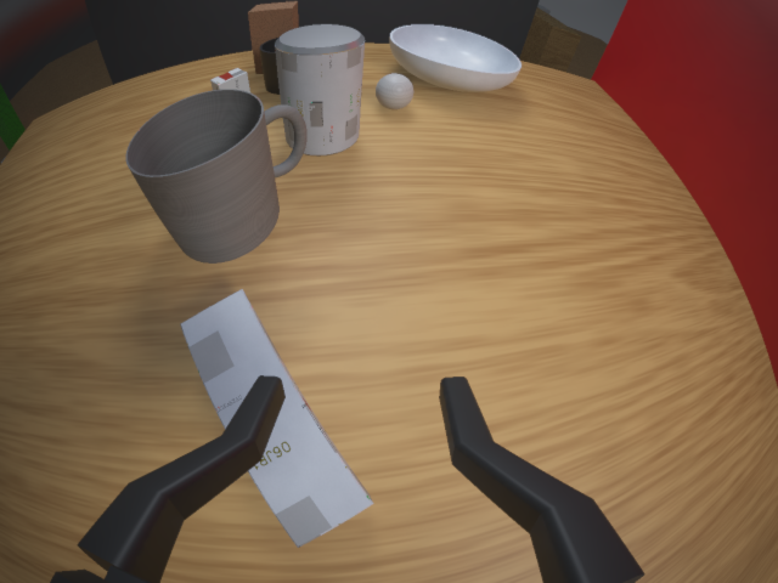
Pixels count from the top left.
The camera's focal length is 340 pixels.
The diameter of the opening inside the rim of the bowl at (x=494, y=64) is 0.176 metres.
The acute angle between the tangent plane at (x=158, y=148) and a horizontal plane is 89°.
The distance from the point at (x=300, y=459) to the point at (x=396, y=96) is 0.338 metres.
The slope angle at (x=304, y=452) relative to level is 0°.
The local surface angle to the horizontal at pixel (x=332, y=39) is 0°.
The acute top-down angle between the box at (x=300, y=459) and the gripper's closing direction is 55°.
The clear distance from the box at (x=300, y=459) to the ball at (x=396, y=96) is 0.261 metres.
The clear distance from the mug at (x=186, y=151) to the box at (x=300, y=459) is 0.054 metres.
